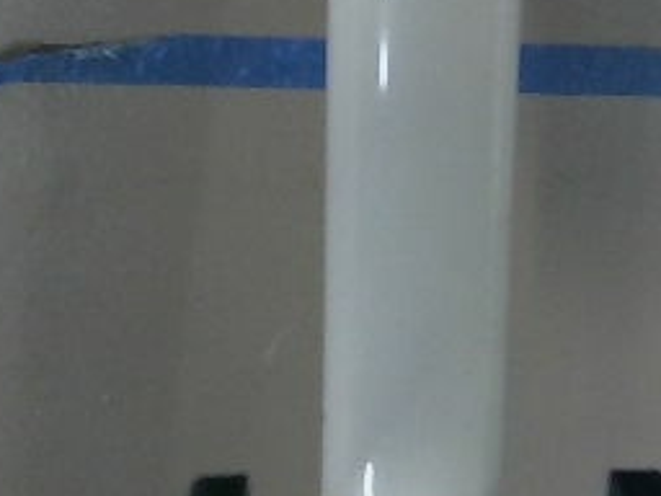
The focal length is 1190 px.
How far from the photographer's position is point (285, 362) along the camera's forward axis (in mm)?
243

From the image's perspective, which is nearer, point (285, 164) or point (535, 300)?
point (285, 164)

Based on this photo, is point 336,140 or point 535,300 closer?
point 336,140

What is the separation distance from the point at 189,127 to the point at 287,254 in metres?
0.033

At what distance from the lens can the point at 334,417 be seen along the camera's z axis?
0.153m

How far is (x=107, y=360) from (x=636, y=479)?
0.388 ft

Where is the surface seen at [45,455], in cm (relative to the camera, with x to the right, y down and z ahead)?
(-5.9, 4.2, 25.5)

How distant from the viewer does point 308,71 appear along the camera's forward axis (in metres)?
0.204

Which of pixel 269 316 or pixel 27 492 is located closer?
pixel 269 316

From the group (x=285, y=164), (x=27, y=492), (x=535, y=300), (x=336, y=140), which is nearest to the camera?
(x=336, y=140)

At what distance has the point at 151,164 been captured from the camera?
21.4 centimetres

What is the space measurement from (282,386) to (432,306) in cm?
10.5

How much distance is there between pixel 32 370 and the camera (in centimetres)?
24.1

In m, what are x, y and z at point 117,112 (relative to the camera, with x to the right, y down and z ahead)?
(-0.037, -0.024, 0.207)

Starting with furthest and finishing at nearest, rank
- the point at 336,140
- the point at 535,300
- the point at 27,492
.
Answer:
the point at 27,492 → the point at 535,300 → the point at 336,140

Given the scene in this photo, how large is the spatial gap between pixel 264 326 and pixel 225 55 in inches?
2.36

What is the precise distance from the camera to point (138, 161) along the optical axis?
0.214 metres

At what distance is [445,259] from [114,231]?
0.311 feet

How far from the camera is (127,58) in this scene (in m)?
0.201

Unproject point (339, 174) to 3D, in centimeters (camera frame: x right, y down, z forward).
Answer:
(0.1, -0.9, 14.4)

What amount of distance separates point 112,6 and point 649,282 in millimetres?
115

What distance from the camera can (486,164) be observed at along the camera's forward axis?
0.463 feet

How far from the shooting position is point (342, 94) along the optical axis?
0.463 feet
